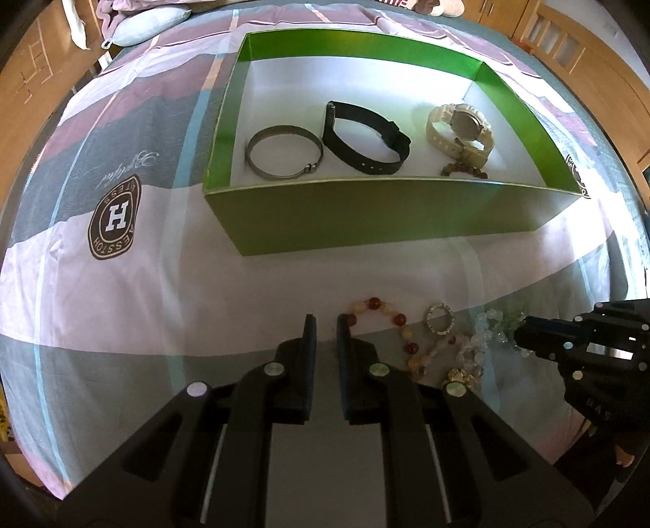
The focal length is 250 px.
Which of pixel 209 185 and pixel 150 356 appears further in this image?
pixel 150 356

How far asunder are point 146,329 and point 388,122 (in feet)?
0.805

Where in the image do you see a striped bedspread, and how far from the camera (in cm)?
(122, 284), 14.2 cm

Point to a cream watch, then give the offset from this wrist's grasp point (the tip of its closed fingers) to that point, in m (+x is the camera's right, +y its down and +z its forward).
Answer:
(461, 130), offset (0.142, -0.168, 0.077)

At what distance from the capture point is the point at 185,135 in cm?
19.5

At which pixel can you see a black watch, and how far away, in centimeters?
[366,138], 20.2 centimeters

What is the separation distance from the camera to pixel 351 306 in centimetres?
15.2

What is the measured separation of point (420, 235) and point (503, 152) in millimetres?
176

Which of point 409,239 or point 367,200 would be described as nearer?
point 367,200

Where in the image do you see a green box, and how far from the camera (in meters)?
(366, 219), 0.132 meters

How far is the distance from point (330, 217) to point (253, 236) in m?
0.044

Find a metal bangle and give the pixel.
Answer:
(283, 157)

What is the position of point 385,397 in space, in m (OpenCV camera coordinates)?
(0.019, 0.043, 0.067)

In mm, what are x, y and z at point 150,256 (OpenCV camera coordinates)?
(-127, -1, 151)

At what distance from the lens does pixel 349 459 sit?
11.7 cm

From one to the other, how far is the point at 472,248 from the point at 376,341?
0.348ft

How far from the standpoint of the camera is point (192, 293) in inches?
5.74

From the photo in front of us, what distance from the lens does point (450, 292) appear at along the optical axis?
159mm

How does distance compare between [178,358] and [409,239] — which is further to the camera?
[409,239]

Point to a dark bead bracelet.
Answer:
(463, 169)

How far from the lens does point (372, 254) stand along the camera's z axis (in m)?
0.164

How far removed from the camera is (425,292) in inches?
6.22

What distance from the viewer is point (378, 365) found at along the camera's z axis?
8.0cm
